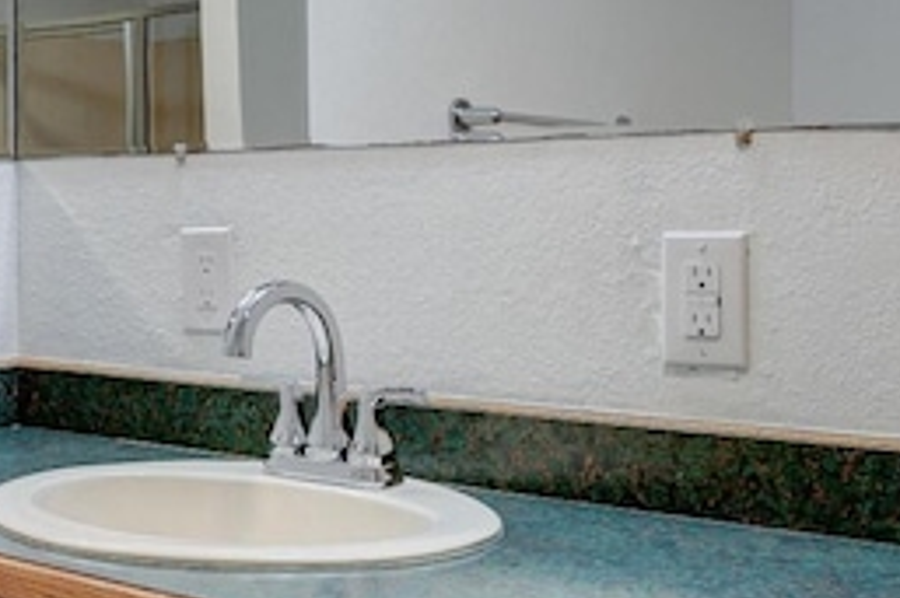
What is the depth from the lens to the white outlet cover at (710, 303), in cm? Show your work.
Edge pixels: (704, 233), (704, 374)
Physical size across the view ~ 12.5 cm
Size in pixels = 374 - 233 = 141 px
Focal length ~ 1600 px
Depth = focal length * physical size / size in pixels = 1600 * 12.5 / 141 = 141.8 cm
